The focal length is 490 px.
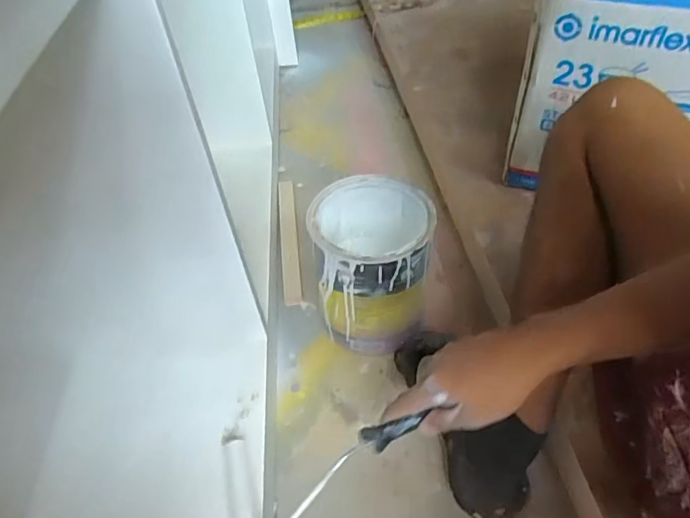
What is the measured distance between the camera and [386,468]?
2.009 ft

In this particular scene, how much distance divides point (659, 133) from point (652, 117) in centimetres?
1.9

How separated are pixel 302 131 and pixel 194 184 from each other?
2.253ft

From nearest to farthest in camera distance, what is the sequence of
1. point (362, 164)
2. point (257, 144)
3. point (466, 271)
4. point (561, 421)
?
point (561, 421)
point (466, 271)
point (257, 144)
point (362, 164)

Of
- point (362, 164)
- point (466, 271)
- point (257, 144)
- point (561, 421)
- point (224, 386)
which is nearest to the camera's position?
point (561, 421)

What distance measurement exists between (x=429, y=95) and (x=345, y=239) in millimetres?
420

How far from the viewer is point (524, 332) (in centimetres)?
41.3

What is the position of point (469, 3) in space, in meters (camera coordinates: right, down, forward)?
(0.326, -0.666, 1.266)

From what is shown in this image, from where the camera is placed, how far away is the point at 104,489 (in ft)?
1.89

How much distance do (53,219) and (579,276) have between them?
0.55 meters

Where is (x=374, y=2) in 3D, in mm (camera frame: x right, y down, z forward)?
(82, -700, 1338)

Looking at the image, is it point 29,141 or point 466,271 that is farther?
point 466,271

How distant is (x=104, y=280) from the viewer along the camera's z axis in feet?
1.91

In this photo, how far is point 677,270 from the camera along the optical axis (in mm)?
392

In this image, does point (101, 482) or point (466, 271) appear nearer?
point (101, 482)

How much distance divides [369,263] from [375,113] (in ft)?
2.31

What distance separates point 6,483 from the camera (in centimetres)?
54.9

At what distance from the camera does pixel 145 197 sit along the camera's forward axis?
543 mm

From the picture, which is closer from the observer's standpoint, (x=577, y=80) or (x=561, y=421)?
(x=561, y=421)

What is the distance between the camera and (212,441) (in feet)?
2.02

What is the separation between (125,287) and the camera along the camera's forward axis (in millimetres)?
589

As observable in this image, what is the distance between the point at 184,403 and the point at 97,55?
0.40 m

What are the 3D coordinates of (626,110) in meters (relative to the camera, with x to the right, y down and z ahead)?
(0.295, -0.156, 0.501)
